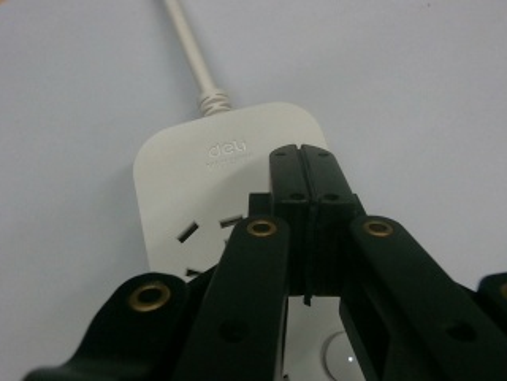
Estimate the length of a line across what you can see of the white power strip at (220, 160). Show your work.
Actual span ≈ 6.5 cm
Edges: (144, 240), (277, 101)
Apparent span = √((277 - 144)² + (240 - 101)²) = 192 px
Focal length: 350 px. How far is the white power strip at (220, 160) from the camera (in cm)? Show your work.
Depth = focal length × actual span / apparent span = 350 × 6.5 / 192 = 11.8 cm
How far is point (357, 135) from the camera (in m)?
0.159
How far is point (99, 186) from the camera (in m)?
0.144
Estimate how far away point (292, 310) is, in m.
0.100
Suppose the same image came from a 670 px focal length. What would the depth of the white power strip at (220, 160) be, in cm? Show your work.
Depth = focal length × actual span / apparent span = 670 × 6.5 / 192 = 22.7 cm
